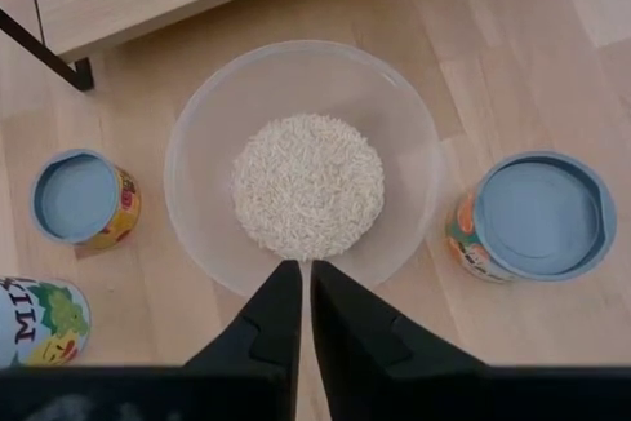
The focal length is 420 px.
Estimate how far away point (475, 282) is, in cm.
25.6
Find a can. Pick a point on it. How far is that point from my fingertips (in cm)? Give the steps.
Where the fingertips would meet: pixel (309, 285), depth ≈ 10.9 cm
Can: pixel (530, 222), depth ≈ 20.3 cm
Forward = object depth − fingertip depth = 20.3 − 10.9 = 9.4 cm
Right of the fingertips ≈ 11.6 cm
Down from the fingertips ≈ -1.4 cm
Distance = √(forward² + right² + down²) = √(9.4² + 11.6² + (-1.4)²) = 15.0 cm
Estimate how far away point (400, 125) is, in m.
0.24
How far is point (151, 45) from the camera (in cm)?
32.7
